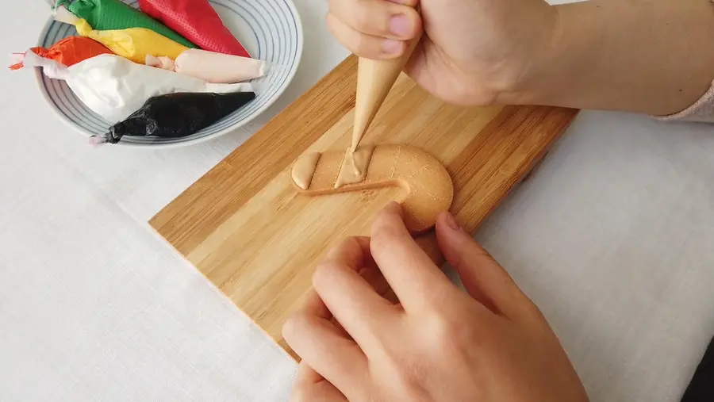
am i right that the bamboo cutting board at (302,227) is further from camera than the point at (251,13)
Nope
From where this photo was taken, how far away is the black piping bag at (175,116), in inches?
15.2 inches
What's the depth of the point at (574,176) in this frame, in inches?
15.5 inches
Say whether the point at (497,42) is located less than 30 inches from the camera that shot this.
Yep
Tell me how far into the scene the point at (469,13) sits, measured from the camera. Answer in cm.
34.1 centimetres
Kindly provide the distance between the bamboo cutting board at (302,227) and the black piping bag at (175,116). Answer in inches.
3.7 inches
